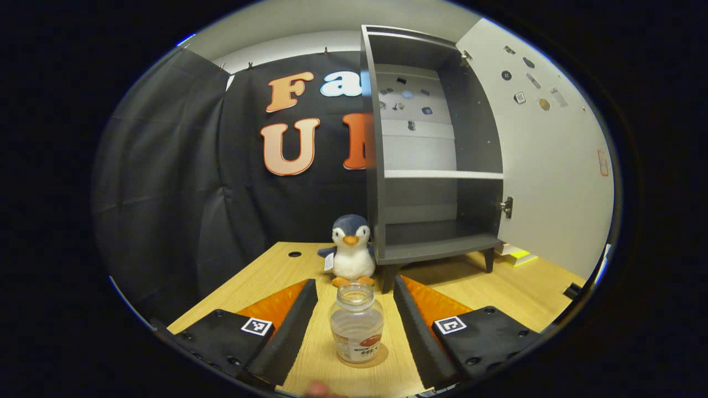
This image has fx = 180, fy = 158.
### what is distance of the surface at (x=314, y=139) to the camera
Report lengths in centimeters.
76.5

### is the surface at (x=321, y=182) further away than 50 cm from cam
yep

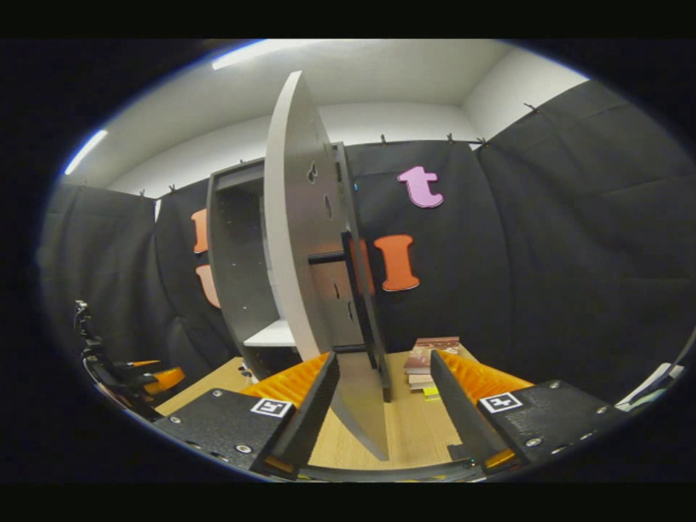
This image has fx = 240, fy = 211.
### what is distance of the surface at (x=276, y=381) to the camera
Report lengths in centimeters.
10.4

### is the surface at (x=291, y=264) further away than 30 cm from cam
nope

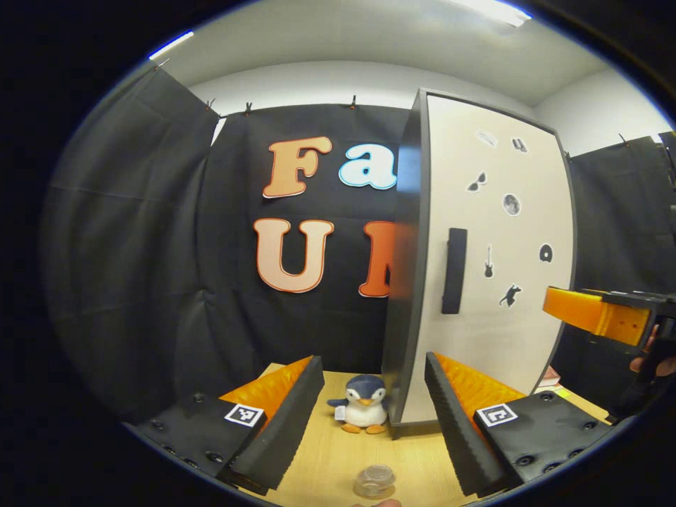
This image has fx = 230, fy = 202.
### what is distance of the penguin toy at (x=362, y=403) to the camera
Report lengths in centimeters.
42.2

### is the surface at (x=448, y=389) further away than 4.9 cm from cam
yep

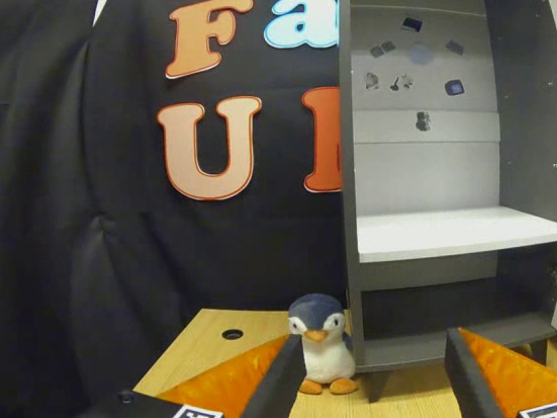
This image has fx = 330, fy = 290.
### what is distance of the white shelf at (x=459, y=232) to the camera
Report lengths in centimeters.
43.7

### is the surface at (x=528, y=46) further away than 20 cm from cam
yep

